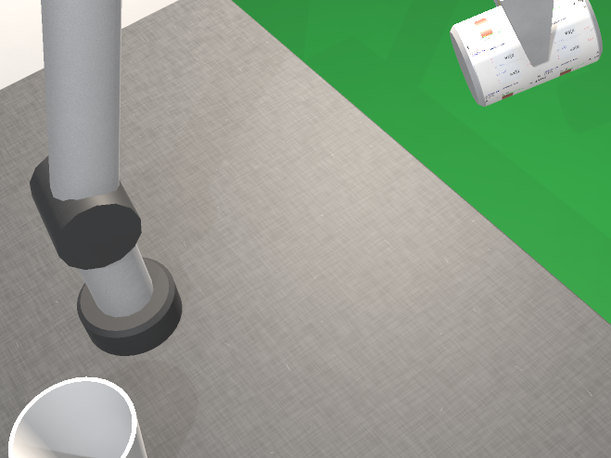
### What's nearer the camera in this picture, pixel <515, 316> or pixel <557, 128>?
pixel <515, 316>

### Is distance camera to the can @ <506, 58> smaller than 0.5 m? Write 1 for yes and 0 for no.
0

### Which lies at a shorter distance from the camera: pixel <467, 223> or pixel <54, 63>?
pixel <54, 63>

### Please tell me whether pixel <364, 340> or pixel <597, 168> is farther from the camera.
pixel <597, 168>

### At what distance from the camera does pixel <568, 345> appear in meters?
0.739

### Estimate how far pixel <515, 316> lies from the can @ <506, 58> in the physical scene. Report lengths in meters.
0.209

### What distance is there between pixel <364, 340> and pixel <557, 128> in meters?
1.523

